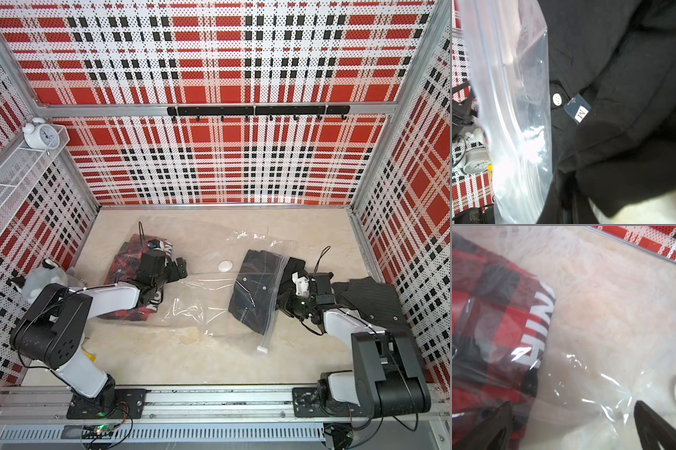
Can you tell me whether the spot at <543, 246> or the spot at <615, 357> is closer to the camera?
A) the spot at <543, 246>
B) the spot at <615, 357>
B
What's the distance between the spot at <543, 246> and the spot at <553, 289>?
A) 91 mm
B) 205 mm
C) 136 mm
A
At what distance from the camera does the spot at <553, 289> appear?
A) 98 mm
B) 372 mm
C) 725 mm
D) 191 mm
D
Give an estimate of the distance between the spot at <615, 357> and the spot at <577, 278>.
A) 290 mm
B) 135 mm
B
